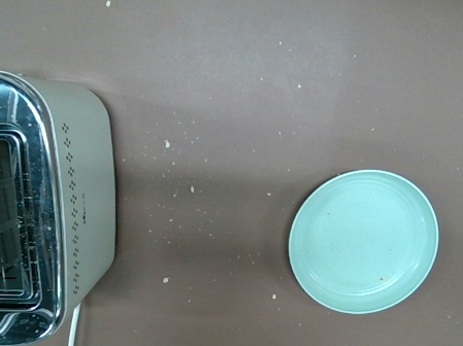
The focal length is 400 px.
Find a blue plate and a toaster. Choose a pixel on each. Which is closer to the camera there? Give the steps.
Blue plate: pixel (364, 234), depth ~ 53.9 cm
Toaster: pixel (30, 139), depth ~ 32.5 cm
Comparison: 32.5 < 53.9
Closer: toaster
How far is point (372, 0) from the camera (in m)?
0.480
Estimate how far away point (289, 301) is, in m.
0.563
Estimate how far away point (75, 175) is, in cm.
37.8
